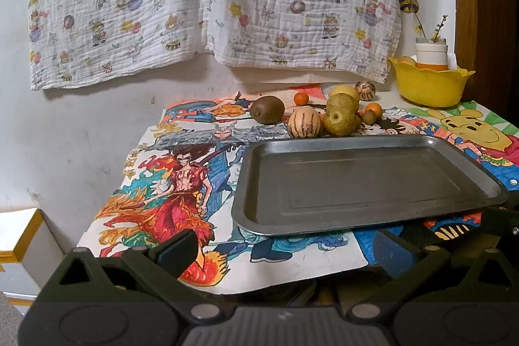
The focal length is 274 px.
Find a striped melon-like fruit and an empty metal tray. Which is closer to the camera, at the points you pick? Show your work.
Striped melon-like fruit: at (303, 125), depth ≈ 39.4 cm
Empty metal tray: at (360, 222), depth ≈ 22.5 cm
Depths: 22.5 < 39.4
Closer to the camera: empty metal tray
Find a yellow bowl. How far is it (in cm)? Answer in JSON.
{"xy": [429, 85], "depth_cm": 53.0}
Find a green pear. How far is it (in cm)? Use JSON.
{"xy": [339, 122], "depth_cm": 39.0}
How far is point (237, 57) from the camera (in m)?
0.534
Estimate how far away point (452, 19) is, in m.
0.583
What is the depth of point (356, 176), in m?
0.328
